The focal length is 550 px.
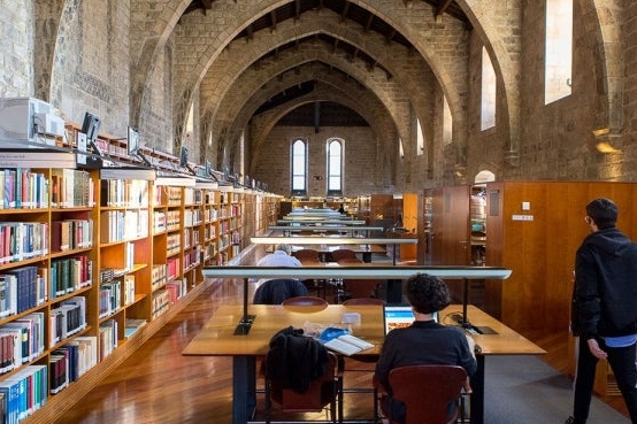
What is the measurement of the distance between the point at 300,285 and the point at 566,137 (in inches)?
221

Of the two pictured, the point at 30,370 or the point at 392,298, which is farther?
the point at 392,298

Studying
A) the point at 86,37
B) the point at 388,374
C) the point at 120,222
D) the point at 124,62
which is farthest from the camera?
the point at 124,62

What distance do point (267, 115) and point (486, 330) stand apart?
2459cm

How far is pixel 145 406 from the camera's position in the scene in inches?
169

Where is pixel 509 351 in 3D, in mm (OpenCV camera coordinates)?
(1125, 817, 3210)

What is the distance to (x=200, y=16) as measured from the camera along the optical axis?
43.7 feet

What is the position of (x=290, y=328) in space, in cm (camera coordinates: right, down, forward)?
(-16, 68, 325)

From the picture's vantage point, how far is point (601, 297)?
312 centimetres

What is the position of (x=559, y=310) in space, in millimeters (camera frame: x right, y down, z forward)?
(2958, 1214, 6690)

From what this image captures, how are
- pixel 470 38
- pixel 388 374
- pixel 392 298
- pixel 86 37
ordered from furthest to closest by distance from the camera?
1. pixel 470 38
2. pixel 86 37
3. pixel 392 298
4. pixel 388 374

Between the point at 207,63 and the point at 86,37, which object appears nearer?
the point at 86,37

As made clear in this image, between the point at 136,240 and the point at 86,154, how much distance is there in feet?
8.34

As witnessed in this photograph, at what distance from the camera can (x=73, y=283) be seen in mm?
4367

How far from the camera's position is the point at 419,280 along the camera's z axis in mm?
2829

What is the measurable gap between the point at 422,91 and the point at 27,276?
14.4m

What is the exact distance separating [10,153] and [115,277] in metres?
2.48

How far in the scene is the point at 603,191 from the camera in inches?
254

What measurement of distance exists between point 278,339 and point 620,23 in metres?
6.51

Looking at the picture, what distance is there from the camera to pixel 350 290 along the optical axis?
666cm

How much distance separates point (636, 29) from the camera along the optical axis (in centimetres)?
673

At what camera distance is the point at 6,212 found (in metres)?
3.43

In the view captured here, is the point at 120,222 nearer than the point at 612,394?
No
